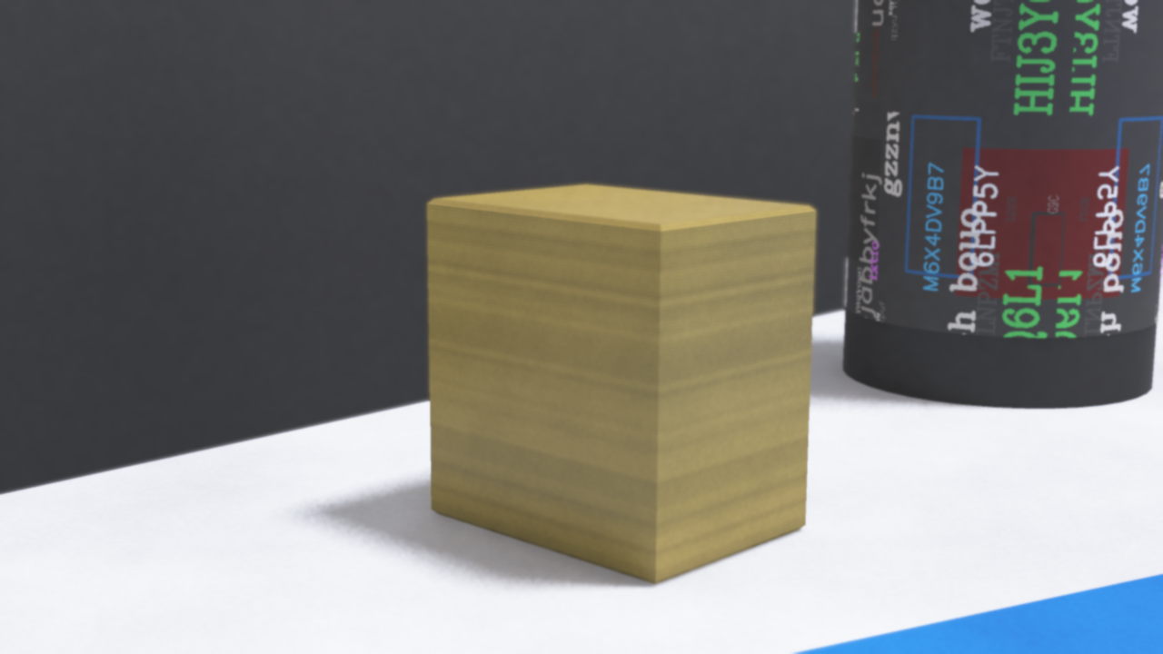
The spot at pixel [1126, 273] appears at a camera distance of 318 mm.
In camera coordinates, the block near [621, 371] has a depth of 213 mm.
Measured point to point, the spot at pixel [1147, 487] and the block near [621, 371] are 106 mm apart.
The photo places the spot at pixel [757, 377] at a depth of 224 mm.
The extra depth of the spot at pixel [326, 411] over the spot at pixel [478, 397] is 285 mm.
